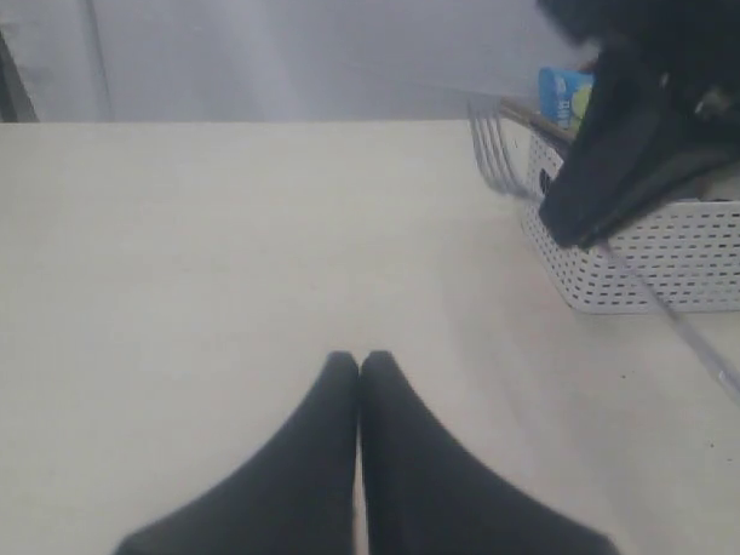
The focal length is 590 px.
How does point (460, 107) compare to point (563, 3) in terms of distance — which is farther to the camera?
point (460, 107)

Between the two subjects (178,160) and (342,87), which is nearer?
(178,160)

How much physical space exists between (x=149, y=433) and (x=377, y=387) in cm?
26.9

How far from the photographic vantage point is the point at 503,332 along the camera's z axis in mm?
399

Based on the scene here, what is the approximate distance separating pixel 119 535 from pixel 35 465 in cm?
7.1

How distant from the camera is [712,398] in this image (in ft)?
1.18

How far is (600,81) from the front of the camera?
0.20 metres

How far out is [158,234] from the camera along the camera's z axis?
1.591 ft

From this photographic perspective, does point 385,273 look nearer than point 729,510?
No

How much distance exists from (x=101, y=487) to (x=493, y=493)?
0.962 feet

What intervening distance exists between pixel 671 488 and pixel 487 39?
570 mm

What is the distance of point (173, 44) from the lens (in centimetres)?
71.0

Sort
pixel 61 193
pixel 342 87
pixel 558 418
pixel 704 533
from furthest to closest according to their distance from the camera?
pixel 342 87 > pixel 61 193 > pixel 558 418 > pixel 704 533

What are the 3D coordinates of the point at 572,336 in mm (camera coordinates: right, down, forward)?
(133, 38, 399)

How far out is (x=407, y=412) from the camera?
0.304 feet

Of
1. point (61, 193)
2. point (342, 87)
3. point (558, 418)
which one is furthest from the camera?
point (342, 87)

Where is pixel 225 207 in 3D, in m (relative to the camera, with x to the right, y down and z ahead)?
(-0.126, -0.061, 0.519)

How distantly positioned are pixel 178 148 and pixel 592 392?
45.7 centimetres

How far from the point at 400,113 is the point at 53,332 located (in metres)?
0.51

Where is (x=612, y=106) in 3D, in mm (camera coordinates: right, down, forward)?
(79, -56, 194)

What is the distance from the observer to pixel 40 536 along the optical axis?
0.29 m

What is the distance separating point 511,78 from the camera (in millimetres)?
745

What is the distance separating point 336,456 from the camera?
0.260 feet
